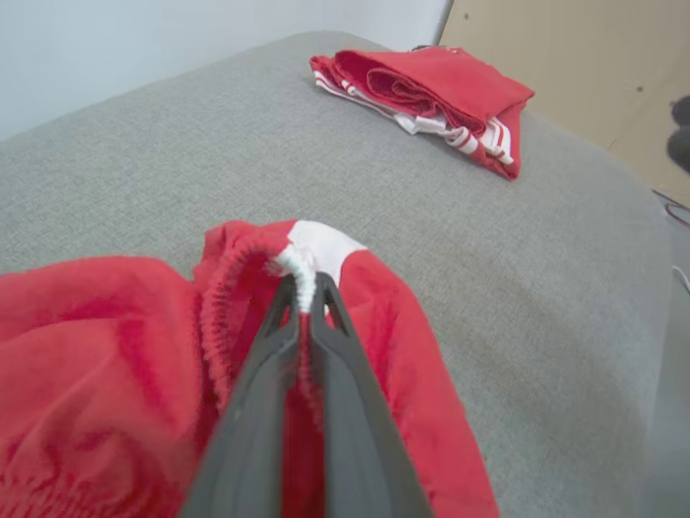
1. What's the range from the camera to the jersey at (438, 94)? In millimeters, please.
Approx. 274mm
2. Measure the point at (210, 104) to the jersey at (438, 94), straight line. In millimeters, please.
Approx. 179mm
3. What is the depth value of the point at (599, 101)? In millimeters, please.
Approx. 878mm
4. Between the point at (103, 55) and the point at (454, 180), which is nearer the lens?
The point at (454, 180)
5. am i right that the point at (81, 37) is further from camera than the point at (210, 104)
Yes
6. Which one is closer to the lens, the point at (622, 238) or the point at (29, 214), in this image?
The point at (29, 214)
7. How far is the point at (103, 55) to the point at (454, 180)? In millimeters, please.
Approx. 390mm
